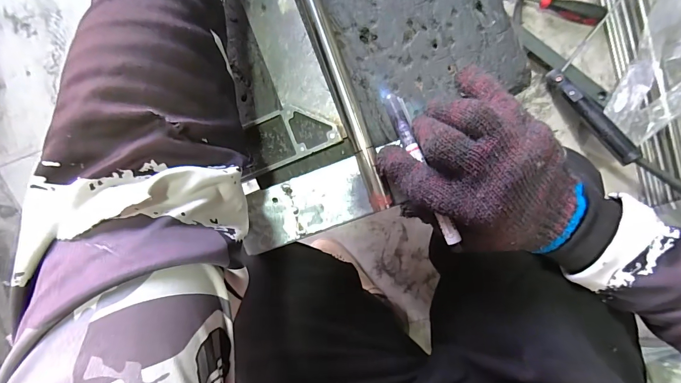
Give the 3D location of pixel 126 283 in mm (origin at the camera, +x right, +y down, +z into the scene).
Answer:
(-91, 39, 145)

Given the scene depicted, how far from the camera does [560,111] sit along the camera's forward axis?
2.057 feet

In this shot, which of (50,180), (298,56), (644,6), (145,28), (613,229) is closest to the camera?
(50,180)

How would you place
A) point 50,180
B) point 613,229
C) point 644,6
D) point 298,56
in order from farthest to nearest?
1. point 644,6
2. point 298,56
3. point 613,229
4. point 50,180

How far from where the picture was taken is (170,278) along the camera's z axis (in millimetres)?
155

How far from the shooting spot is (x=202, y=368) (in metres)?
0.15

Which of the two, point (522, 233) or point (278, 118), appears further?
point (278, 118)

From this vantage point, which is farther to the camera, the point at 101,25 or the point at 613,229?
the point at 613,229

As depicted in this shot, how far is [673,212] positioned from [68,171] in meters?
0.85

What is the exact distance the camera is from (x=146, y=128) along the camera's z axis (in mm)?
181

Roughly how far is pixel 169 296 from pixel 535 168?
0.23 m

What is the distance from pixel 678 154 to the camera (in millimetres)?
602

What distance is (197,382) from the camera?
15.0cm

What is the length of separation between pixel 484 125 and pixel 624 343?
0.28 m

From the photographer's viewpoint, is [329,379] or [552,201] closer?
[552,201]

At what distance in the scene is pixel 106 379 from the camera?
0.13 meters

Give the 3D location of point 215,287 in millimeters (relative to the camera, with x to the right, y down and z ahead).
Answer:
(-65, 50, 178)

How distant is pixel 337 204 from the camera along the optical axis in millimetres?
291

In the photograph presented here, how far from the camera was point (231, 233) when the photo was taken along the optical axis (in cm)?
20.1

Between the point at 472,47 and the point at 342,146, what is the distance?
0.432ft

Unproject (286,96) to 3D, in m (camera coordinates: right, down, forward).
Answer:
(-0.047, -0.082, 0.295)

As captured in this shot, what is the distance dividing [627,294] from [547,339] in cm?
8.3

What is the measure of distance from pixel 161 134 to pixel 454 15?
237mm
